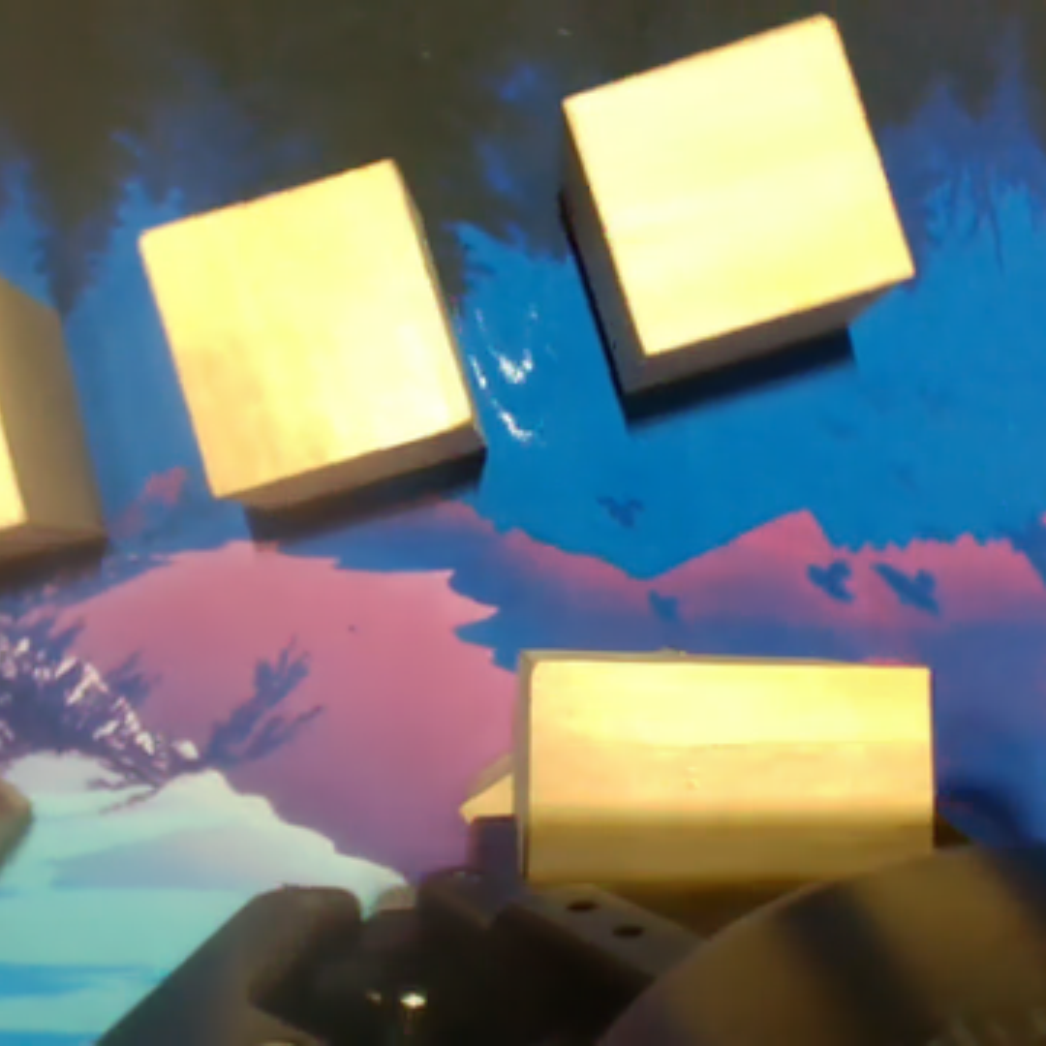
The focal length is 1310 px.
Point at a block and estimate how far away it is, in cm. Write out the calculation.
Pixel: (315, 353)
Opposite edges: (181, 380), (444, 303)
Size in pixels = √((444 − 181)² + (380 − 303)²) = 274 px
Real size ≈ 5.9 cm
Depth = focal length × real size / size in pixels = 1310 × 5.9 / 274 = 28.2 cm
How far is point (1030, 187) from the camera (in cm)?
34.0
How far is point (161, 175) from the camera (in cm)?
34.3
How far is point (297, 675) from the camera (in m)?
0.336
